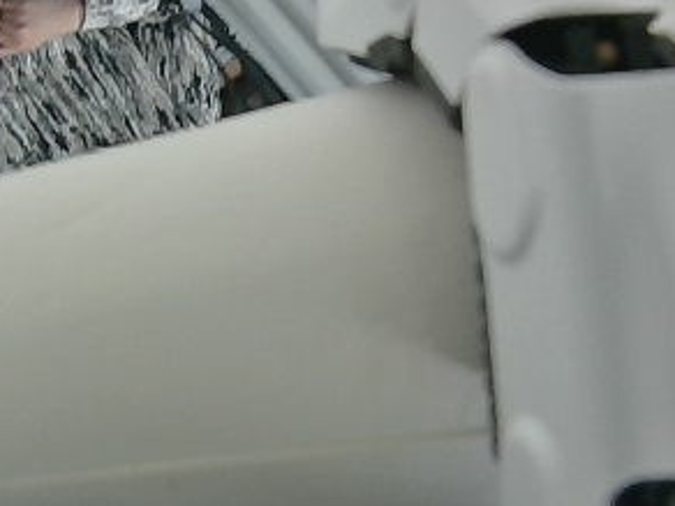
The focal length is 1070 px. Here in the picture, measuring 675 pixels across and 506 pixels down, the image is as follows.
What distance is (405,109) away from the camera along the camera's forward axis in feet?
0.431

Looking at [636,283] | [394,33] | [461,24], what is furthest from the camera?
[394,33]

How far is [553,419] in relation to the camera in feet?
0.319

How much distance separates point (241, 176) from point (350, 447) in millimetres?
35

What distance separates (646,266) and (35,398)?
0.070 metres

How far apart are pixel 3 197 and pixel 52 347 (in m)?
0.026

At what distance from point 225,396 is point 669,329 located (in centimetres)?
4.9

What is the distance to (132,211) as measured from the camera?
0.129 m

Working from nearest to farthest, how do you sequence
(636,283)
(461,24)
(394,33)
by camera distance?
(636,283), (461,24), (394,33)

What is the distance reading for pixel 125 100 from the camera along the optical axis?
5.776 ft

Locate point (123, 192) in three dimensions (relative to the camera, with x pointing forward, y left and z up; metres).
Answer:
(0.132, 0.027, 0.008)

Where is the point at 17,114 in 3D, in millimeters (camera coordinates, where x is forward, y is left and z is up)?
(1669, 508, 221)

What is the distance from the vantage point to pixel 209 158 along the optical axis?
133 mm

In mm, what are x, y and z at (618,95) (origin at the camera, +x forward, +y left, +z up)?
(95, -24, 14)

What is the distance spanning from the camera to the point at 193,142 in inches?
5.39

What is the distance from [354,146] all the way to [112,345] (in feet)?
0.122

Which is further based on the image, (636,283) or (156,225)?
(156,225)

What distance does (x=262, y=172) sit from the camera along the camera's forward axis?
0.424ft

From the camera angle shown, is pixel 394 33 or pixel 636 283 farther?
pixel 394 33

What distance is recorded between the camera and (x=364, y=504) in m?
0.121

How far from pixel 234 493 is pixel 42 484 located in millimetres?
23

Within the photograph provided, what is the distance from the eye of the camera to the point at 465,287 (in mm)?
118

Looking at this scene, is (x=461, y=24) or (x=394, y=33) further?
(x=394, y=33)
